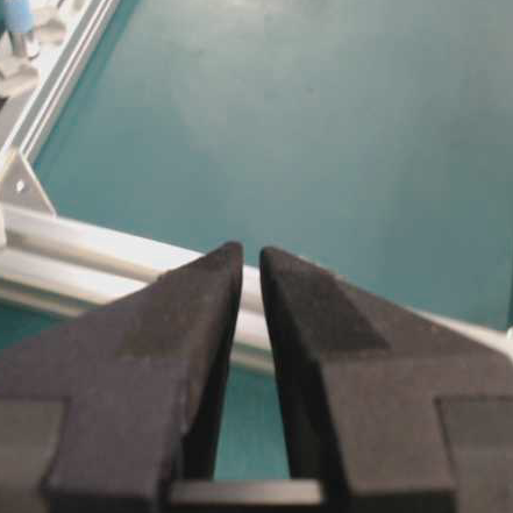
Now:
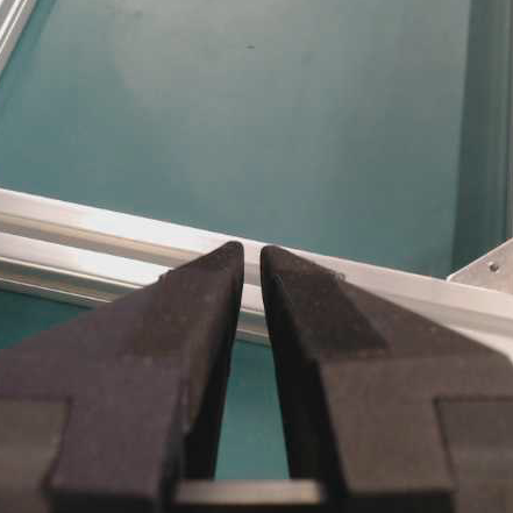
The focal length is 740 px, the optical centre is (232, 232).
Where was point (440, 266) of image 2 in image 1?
[497, 322]
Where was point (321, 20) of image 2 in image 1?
[382, 66]
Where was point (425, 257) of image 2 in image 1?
[481, 310]
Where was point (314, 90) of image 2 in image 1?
[373, 135]
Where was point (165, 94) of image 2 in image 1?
[225, 133]
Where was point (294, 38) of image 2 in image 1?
[354, 83]
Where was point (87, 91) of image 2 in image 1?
[148, 126]
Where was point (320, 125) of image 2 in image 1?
[378, 170]
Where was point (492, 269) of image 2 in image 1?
out of view
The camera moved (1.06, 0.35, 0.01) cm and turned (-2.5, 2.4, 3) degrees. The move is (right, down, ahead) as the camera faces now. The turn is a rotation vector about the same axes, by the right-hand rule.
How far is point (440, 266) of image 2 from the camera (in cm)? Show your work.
Same point in image 1: (497, 322)
Lens distortion: small
Without the rotation = (497, 322) rotated by (2.5, -2.4, -3) degrees = (465, 275)
Parallax in x = 465 − 440 = 25 px
Pixels from centre = 465 − 232 = 233 px
Depth = (focal length × move right − pixels from centre × move ahead) ÷ parallax = (740 × 1.06 − 233 × 0.01) ÷ 25 = (784.4 − 2.33) ÷ 25 = 782.07 ÷ 25 = 31.3 cm
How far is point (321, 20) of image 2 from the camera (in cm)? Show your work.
Same point in image 1: (382, 66)
Lens distortion: small
Without the rotation = (382, 66) rotated by (2.5, -2.4, -3) degrees = (342, 26)
Parallax in x = 342 − 321 = 21 px
Pixels from centre = 342 − 232 = 110 px
Depth = (focal length × move right − pixels from centre × move ahead) ÷ parallax = (740 × 1.06 − 110 × 0.01) ÷ 21 = (784.4 − 1.1) ÷ 21 = 783.3 ÷ 21 = 37.3 cm
